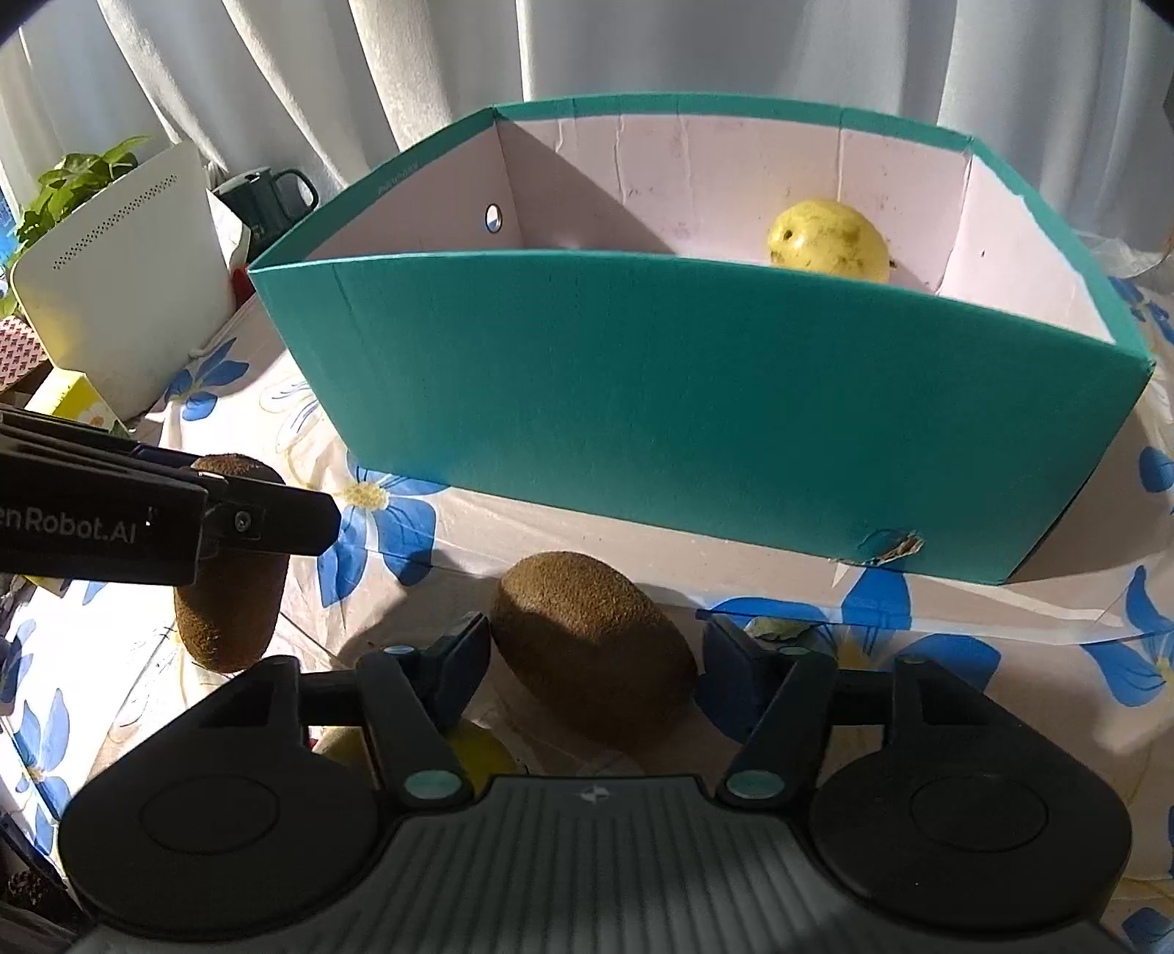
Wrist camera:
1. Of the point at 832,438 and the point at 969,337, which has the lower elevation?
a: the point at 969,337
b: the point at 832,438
b
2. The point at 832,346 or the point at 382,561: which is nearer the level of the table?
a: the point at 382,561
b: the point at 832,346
a
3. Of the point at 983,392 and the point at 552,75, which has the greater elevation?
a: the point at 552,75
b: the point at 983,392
a
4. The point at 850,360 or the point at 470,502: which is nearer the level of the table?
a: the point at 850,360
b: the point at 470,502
b
